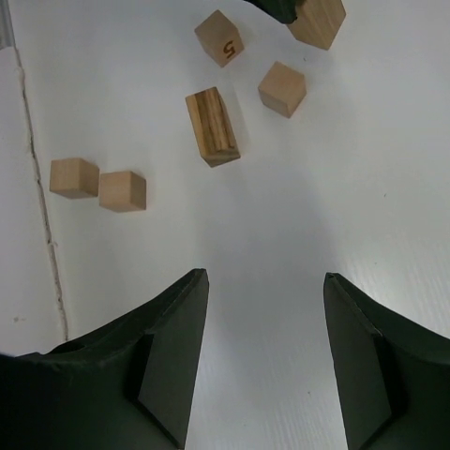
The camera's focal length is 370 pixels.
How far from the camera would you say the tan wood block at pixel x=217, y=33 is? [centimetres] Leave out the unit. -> 32.9
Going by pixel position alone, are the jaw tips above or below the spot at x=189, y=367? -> above
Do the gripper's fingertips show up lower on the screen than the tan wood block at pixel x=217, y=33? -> yes
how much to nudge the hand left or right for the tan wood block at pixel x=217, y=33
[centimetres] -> left by 4.1
